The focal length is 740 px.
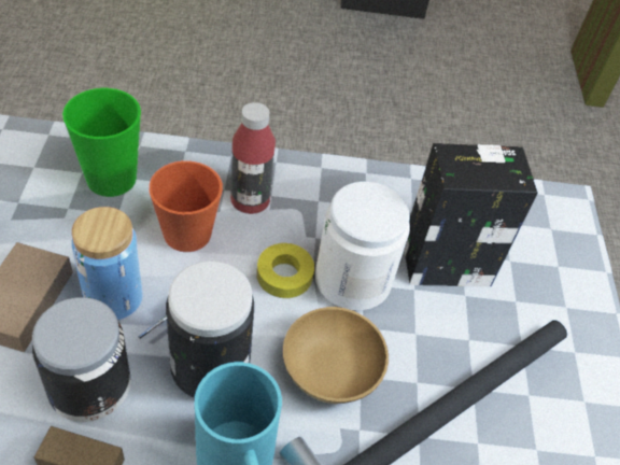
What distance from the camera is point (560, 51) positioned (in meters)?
2.47

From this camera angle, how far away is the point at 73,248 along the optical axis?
2.342ft

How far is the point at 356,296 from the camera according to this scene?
801 millimetres

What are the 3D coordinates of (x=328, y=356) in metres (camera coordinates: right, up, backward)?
(0.020, -0.131, -0.782)

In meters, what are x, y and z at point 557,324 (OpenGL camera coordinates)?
(0.270, -0.101, -0.812)

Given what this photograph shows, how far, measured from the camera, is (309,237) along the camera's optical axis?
88.8 cm

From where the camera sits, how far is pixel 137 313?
2.613ft

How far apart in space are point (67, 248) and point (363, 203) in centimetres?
34.5

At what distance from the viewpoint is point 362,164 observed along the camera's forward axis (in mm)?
976

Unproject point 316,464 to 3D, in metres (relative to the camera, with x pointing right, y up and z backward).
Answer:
(0.006, -0.213, -0.686)

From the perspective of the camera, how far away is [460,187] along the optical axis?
0.73m

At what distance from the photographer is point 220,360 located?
2.223ft

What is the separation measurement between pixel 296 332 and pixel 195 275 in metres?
0.15

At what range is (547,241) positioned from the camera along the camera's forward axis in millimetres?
923
